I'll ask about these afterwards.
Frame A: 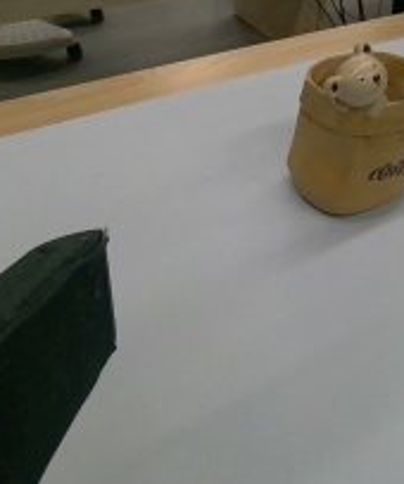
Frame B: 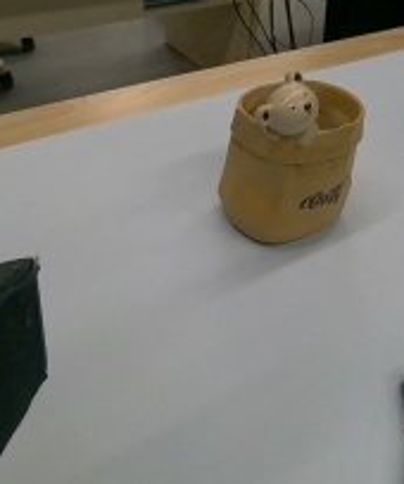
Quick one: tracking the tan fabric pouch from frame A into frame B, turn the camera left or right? left
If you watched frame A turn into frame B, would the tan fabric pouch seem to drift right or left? left
